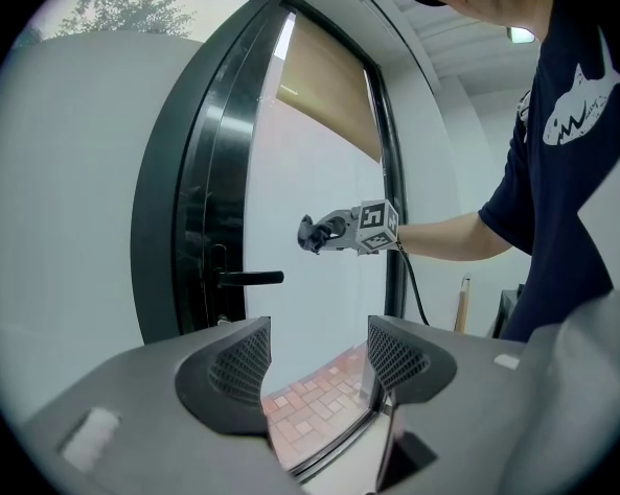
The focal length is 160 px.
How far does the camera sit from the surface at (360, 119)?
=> 58.2 cm.
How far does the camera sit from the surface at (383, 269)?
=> 73.4 cm.
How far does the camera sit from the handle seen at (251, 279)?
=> 26.0 cm.
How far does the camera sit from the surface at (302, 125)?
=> 41.4 cm.
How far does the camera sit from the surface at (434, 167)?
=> 65.1 cm.
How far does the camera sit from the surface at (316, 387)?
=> 45.7 cm.
